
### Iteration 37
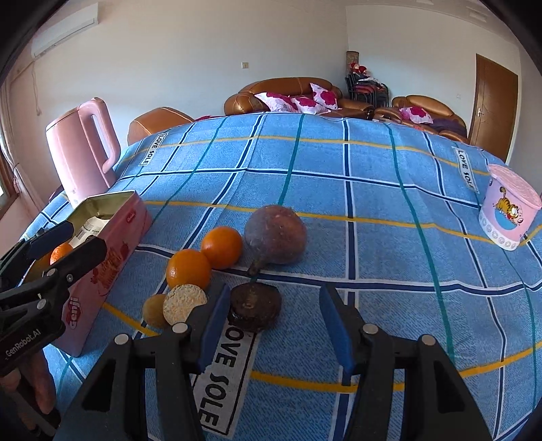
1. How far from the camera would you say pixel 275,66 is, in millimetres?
2243
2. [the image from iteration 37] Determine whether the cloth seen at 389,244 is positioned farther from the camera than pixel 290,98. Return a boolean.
false

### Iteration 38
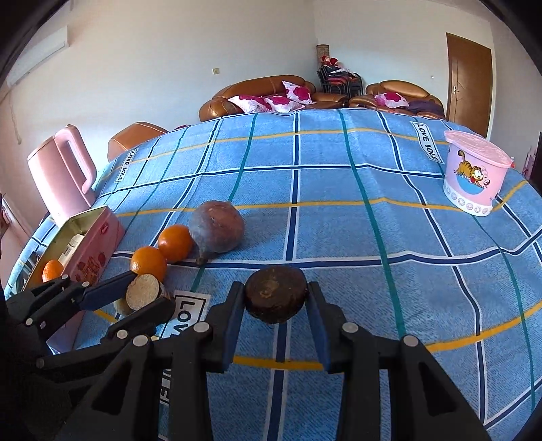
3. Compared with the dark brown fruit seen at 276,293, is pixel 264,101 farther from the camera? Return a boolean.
true
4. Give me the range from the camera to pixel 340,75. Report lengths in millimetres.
2717
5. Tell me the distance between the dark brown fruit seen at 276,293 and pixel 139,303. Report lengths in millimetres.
104
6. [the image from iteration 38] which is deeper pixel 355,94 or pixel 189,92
pixel 355,94
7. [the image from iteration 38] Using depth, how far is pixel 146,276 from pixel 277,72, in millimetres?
3618
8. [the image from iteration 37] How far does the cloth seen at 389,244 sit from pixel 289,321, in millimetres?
116
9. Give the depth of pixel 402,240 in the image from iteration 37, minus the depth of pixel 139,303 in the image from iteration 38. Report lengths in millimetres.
50
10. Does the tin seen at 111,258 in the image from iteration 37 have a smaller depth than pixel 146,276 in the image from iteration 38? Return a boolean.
false
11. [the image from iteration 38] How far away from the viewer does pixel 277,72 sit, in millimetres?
2626
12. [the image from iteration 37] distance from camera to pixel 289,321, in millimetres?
135
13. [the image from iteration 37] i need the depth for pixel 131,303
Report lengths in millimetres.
148
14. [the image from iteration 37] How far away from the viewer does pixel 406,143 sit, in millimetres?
262
